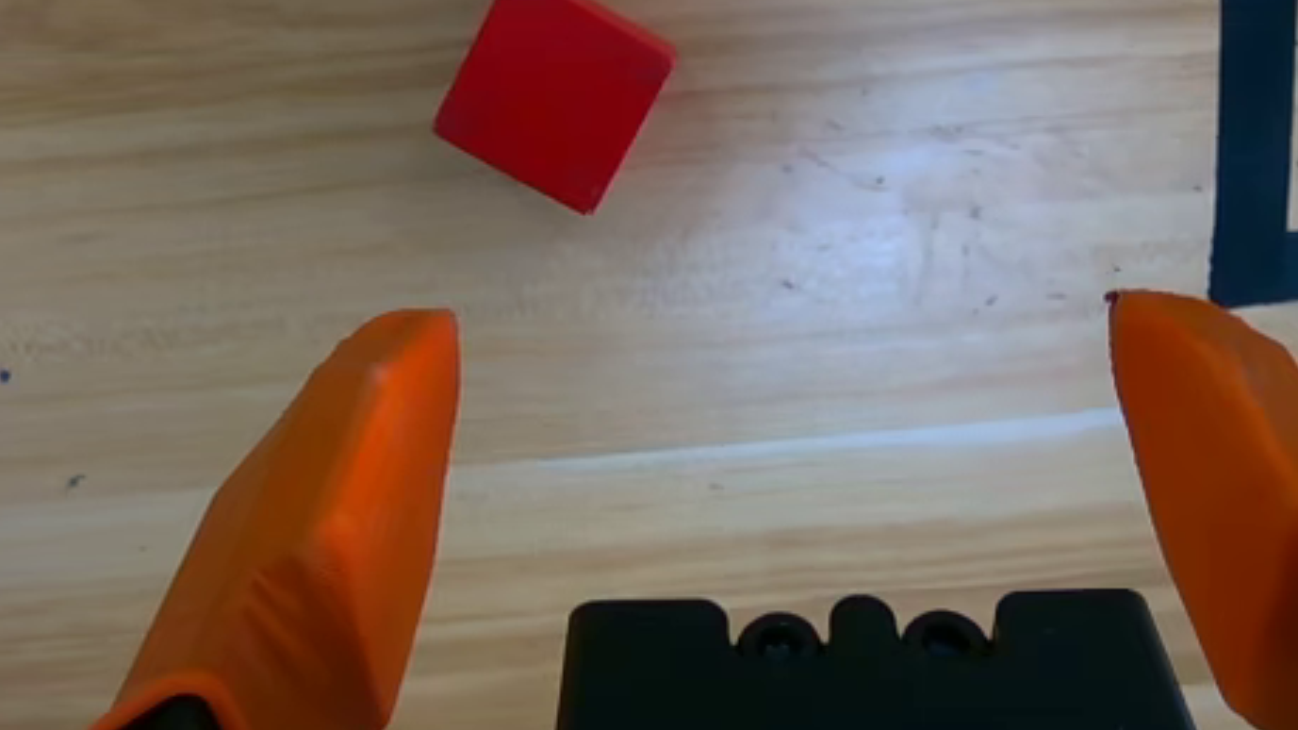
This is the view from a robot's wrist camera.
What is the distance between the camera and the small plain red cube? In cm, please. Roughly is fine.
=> Its depth is about 24 cm.
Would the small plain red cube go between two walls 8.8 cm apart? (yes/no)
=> Yes.
